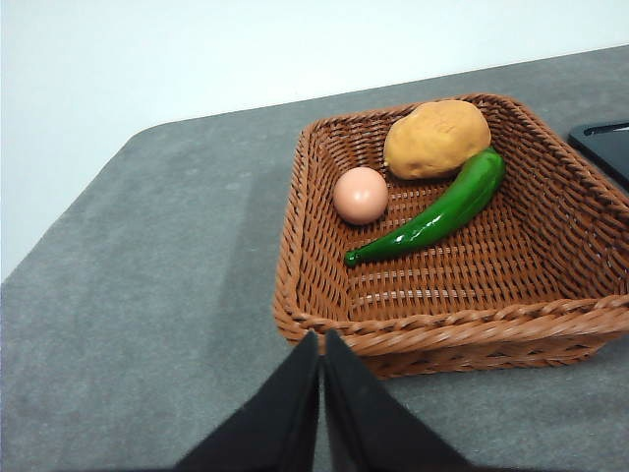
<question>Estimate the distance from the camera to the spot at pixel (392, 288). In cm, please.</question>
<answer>29.7 centimetres</answer>
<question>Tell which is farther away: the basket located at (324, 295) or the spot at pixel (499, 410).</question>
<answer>the basket located at (324, 295)</answer>
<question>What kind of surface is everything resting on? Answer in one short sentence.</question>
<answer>Everything is resting on a flat, mottled grey surface.</answer>
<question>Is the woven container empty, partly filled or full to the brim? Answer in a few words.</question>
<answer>Partly filled</answer>
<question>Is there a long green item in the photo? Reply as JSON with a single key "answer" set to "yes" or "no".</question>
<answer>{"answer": "yes"}</answer>
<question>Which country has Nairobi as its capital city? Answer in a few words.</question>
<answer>Kenya</answer>
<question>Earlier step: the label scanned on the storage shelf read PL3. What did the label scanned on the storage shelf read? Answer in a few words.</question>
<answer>PL3</answer>
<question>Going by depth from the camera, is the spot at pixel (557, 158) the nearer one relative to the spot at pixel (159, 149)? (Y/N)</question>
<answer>Y</answer>
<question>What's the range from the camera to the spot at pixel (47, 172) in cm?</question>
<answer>72.8 centimetres</answer>
